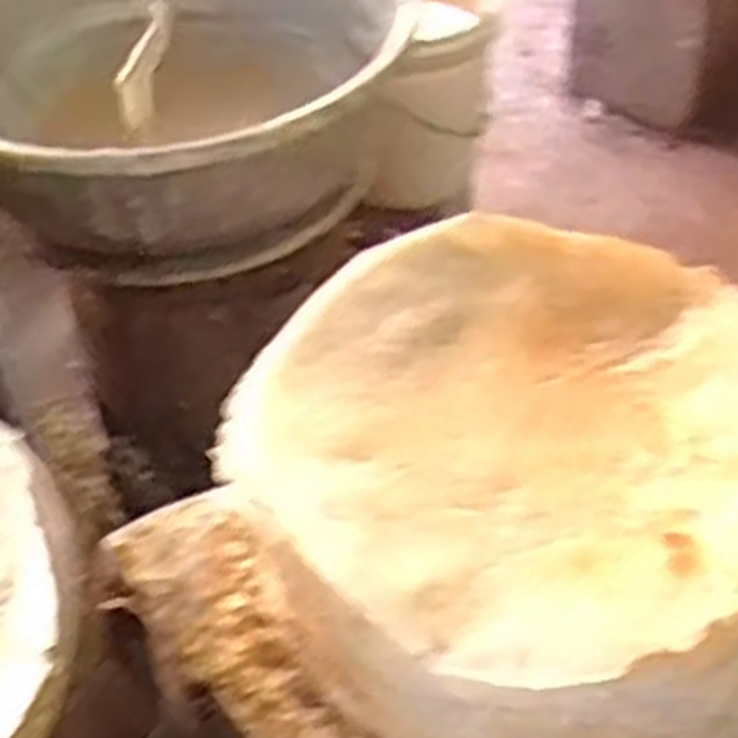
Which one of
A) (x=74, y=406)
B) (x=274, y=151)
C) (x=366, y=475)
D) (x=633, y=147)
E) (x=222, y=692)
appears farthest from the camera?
(x=633, y=147)

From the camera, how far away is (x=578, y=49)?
2.466m

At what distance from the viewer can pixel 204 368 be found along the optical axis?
4.696 feet

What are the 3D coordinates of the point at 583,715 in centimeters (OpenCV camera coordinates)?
(11.3, 18.3, 62.6)

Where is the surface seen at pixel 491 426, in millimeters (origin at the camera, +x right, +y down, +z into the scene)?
(78, 37, 757)

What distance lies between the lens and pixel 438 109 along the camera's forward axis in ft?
5.422

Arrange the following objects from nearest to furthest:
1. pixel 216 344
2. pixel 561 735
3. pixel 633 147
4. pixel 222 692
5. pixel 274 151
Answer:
pixel 561 735
pixel 222 692
pixel 274 151
pixel 216 344
pixel 633 147

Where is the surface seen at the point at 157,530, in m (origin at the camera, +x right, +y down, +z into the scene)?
(-0.161, 0.123, 0.901)

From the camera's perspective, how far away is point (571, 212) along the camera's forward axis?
2.283 m

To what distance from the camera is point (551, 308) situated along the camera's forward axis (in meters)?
0.824

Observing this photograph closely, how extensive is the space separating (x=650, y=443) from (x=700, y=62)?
1.825m

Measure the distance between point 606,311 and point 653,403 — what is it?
0.284ft

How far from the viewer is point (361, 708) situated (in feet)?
2.292

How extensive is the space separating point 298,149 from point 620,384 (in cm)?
50.1

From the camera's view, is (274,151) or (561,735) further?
(274,151)

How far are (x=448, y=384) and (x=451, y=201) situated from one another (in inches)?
39.52

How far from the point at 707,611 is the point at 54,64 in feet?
3.739

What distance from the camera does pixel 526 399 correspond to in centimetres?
77.9

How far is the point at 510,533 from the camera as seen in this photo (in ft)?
2.235

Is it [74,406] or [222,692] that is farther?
[74,406]

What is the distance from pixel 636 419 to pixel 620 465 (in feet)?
0.142

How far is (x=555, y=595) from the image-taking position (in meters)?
0.637

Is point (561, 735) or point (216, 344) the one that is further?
point (216, 344)
